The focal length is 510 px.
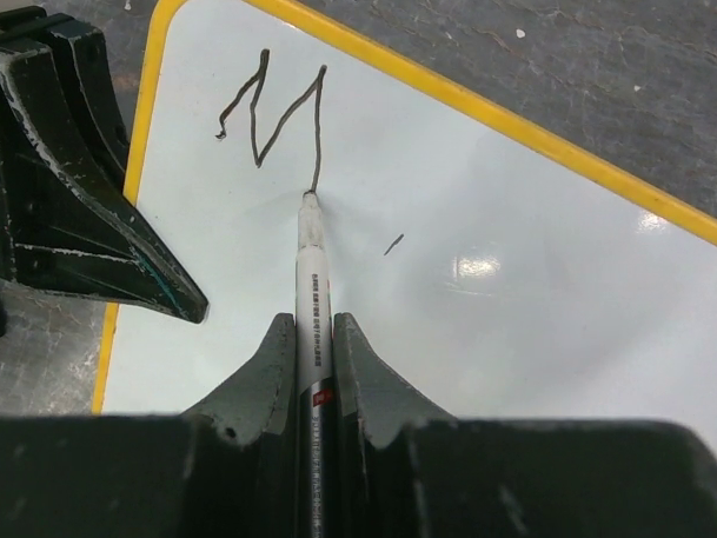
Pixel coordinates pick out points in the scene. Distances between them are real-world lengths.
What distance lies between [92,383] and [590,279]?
30.4cm

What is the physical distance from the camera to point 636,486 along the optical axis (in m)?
0.031

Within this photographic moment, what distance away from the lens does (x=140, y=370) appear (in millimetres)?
262

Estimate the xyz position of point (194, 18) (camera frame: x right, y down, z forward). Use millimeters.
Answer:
(-50, -76, 150)

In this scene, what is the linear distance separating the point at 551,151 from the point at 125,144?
0.165m

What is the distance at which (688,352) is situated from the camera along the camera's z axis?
0.570 ft

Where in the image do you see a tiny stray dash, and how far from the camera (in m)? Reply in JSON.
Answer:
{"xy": [393, 244], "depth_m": 0.174}

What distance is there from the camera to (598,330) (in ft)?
0.581

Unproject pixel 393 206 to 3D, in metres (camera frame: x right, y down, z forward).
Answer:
(0.011, -0.021, 0.170)

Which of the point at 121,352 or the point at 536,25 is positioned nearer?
the point at 121,352

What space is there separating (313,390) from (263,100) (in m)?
0.106

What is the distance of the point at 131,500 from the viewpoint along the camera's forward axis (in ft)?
0.095

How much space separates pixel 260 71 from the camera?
15.5cm

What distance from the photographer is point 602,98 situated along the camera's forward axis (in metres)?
0.394

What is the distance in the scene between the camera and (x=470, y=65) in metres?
0.381

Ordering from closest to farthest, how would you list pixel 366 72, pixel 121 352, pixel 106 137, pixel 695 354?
pixel 366 72 < pixel 695 354 < pixel 106 137 < pixel 121 352

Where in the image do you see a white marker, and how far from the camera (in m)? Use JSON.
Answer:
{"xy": [312, 276], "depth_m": 0.142}

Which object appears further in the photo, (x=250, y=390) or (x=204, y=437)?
(x=250, y=390)

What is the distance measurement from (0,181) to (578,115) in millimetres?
374
